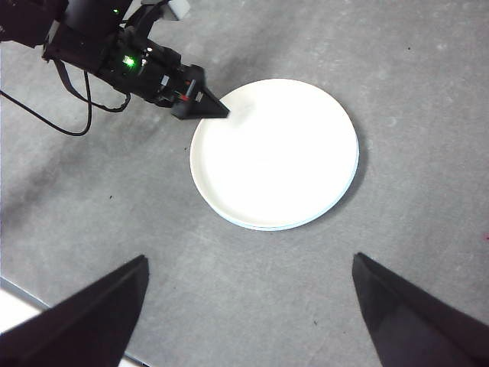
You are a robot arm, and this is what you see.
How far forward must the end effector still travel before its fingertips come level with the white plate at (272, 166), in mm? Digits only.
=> 312
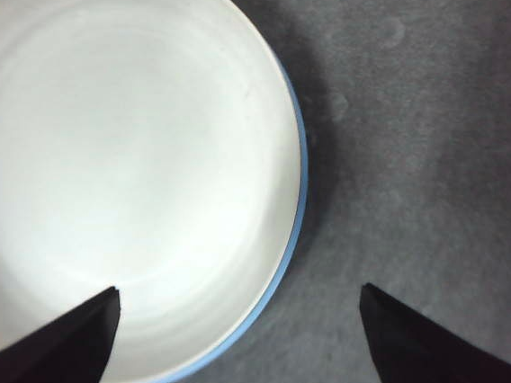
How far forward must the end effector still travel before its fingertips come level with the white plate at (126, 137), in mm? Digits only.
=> 115
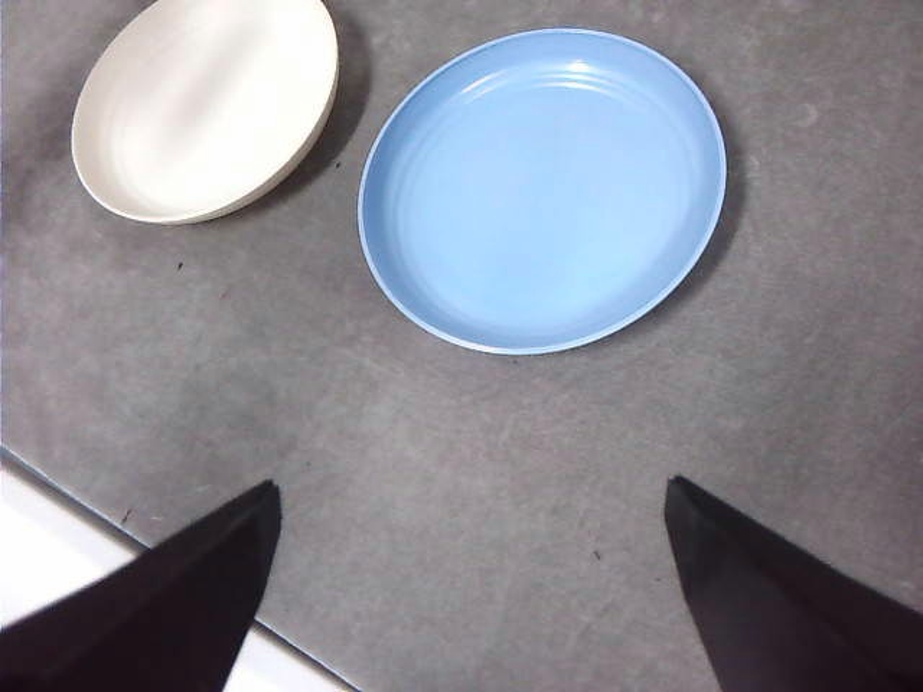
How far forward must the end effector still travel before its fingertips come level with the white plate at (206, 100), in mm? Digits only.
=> 386
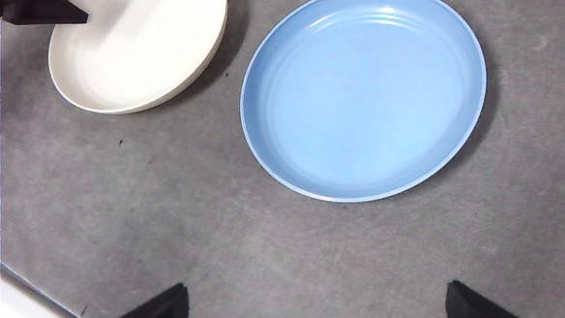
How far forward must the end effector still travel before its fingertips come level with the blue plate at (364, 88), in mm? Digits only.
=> 279
